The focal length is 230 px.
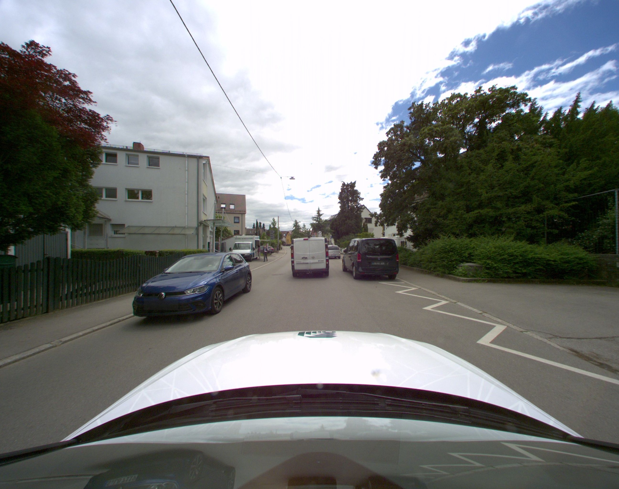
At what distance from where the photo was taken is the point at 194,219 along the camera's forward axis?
18.9m

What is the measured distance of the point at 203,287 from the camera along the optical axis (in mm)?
5586

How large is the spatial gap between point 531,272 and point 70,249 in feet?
62.4

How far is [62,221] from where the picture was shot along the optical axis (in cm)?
562

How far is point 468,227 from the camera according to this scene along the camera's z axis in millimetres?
13288

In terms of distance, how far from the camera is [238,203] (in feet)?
166

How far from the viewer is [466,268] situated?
928cm

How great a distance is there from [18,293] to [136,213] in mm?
14969

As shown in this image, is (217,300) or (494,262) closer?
(217,300)

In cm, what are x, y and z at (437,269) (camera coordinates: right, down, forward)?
(586, 126, 1099)

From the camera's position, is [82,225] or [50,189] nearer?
[50,189]

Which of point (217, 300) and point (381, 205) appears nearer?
point (217, 300)

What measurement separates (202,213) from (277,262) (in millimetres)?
8280

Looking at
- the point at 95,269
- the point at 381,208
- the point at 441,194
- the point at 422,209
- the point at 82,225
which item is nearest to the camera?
the point at 82,225

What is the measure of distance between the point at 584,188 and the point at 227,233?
39.8 m

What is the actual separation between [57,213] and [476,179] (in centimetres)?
1487

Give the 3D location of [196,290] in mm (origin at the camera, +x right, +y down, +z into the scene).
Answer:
(-2747, 1093, 5429)

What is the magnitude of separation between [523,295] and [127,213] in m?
23.1

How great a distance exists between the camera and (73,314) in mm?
5354

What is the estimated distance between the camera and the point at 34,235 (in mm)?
5378

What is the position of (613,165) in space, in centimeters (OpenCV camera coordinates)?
(1635, -416, 1262)

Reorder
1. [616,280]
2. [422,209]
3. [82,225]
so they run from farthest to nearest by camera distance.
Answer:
[422,209] > [616,280] > [82,225]

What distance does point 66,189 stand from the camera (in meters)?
5.50
